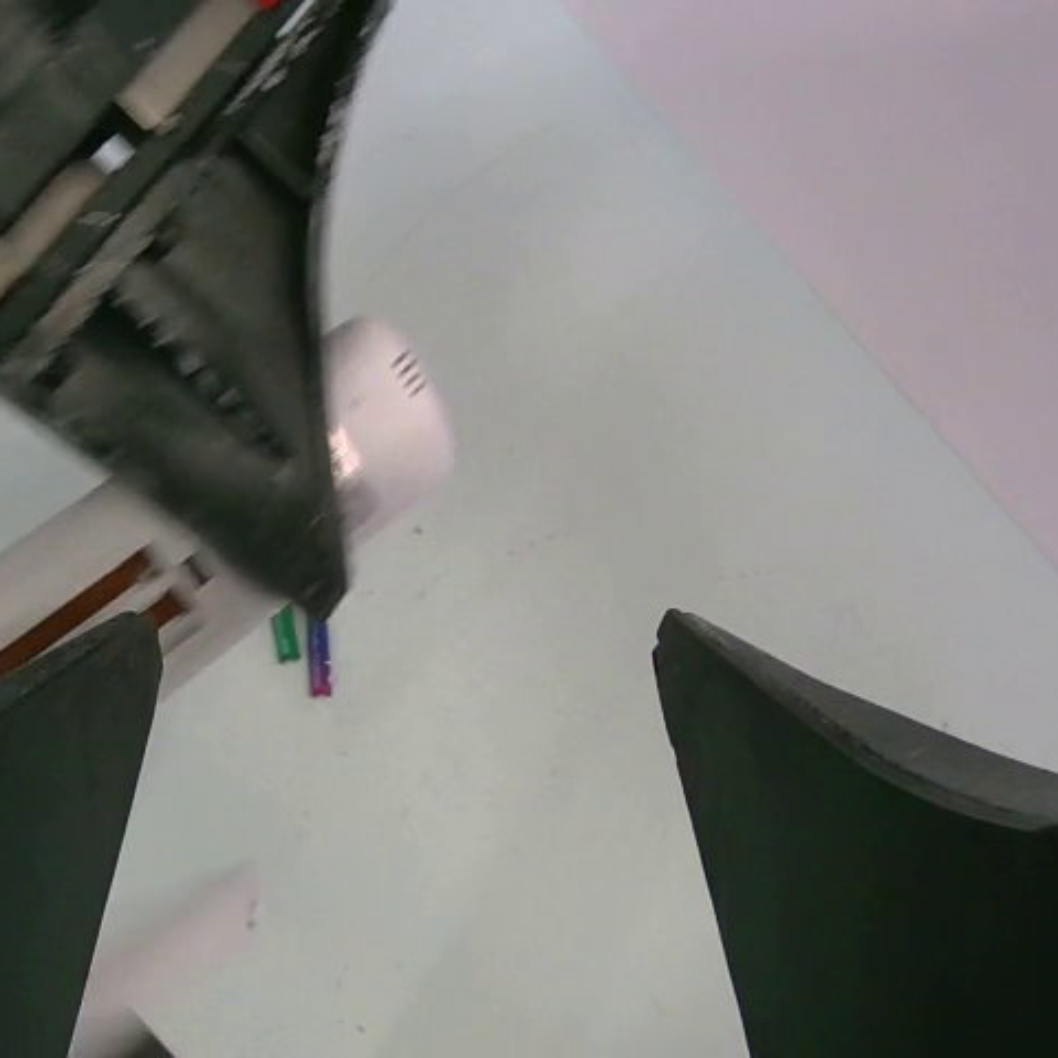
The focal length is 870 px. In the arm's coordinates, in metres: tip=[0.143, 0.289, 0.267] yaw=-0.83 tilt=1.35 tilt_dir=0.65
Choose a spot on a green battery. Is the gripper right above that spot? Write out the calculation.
Green battery: at (281, 644)
Where the gripper would land: (178, 811)
Gap right in the picture ≈ 0.038 m
Gap up in the picture ≈ 0.075 m
Picture right, in the arm's axes = (cos(yaw), sin(yaw)) = (cos(-0.83), sin(-0.83)) = (0.675, -0.738)
Picture up, in the arm's axes = (-sin(yaw), cos(yaw)) = (0.738, 0.675)
Move = gap right × picture right + gap up × picture up = 0.038 × (0.675, -0.738) + 0.075 × (0.738, 0.675) = (0.081, 0.023) m
New position = tip + move = (0.143, 0.289) + (0.081, 0.023) = (0.224, 0.312) m
Length of the move = √(0.081² + 0.023²) = 0.084 m
Lined up (within 0.02 m)? 0.084 ≥ 0.02, so no
